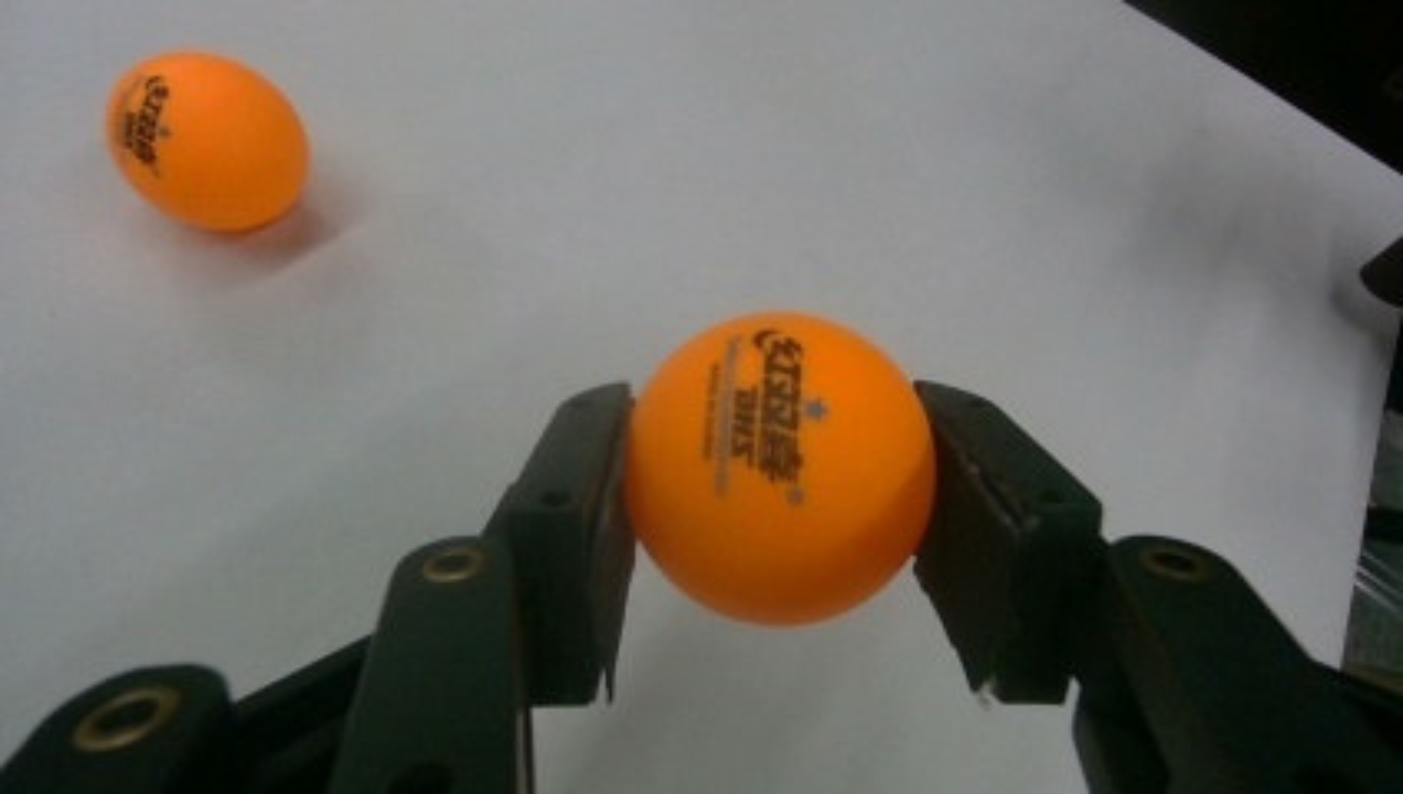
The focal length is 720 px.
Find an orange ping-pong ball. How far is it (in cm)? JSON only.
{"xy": [782, 448], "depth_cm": 6.6}
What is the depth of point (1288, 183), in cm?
34.7
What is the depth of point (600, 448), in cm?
8.3
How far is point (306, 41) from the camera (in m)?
0.23
